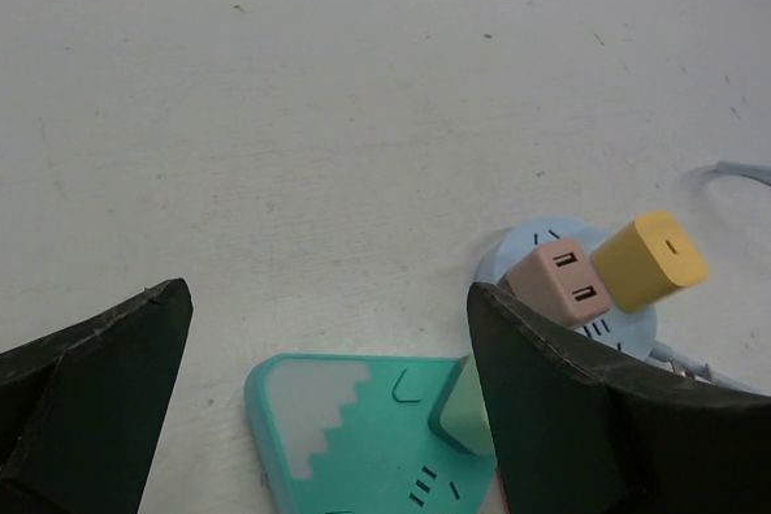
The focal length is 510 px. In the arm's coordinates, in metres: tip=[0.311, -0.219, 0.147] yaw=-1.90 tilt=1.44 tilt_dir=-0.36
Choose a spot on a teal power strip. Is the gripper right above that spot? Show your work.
Teal power strip: pixel (359, 471)
Where the gripper would land: (291, 374)
Gap right in the picture ≈ 0.031 m
Gap up in the picture ≈ -0.036 m
Picture right, in the arm's axes = (cos(yaw), sin(yaw)) = (cos(-1.90), sin(-1.90)) = (-0.323, -0.946)
Picture up, in the arm's axes = (-sin(yaw), cos(yaw)) = (0.946, -0.323)
Move = gap right * picture right + gap up * picture up = 0.031 * (-0.323, -0.946) + (-0.036) * (0.946, -0.323) = (-0.044, -0.018) m
New position = tip + move = (0.311, -0.219) + (-0.044, -0.018) = (0.267, -0.237) m
Distance to move = sqrt((-0.044)^2 + (-0.018)^2) = 0.048 m
Lined up (within 0.02 m)? 0.048 >= 0.02, so no
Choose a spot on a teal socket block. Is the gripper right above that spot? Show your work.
Teal socket block: pixel (460, 417)
Where the gripper would land: (291, 374)
Gap right in the picture ≈ 0.072 m
Gap up in the picture ≈ -0.015 m
Picture right, in the arm's axes = (cos(yaw), sin(yaw)) = (cos(-1.90), sin(-1.90)) = (-0.323, -0.946)
Picture up, in the arm's axes = (-sin(yaw), cos(yaw)) = (0.946, -0.323)
Move = gap right * picture right + gap up * picture up = 0.072 * (-0.323, -0.946) + (-0.015) * (0.946, -0.323) = (-0.037, -0.063) m
New position = tip + move = (0.311, -0.219) + (-0.037, -0.063) = (0.274, -0.282) m
Distance to move = sqrt((-0.037)^2 + (-0.063)^2) = 0.073 m
Lined up (within 0.02 m)? 0.073 >= 0.02, so no
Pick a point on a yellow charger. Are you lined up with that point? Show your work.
Yellow charger: pixel (650, 260)
Where the gripper would land: (291, 374)
Gap right in the picture ≈ 0.177 m
Gap up in the picture ≈ 0.064 m
Picture right, in the arm's axes = (cos(yaw), sin(yaw)) = (cos(-1.90), sin(-1.90)) = (-0.323, -0.946)
Picture up, in the arm's axes = (-sin(yaw), cos(yaw)) = (0.946, -0.323)
Move = gap right * picture right + gap up * picture up = 0.177 * (-0.323, -0.946) + 0.064 * (0.946, -0.323) = (0.003, -0.188) m
New position = tip + move = (0.311, -0.219) + (0.003, -0.188) = (0.314, -0.407) m
Distance to move = sqrt(0.003^2 + (-0.188)^2) = 0.188 m
Lined up (within 0.02 m)? 0.188 >= 0.02, so no
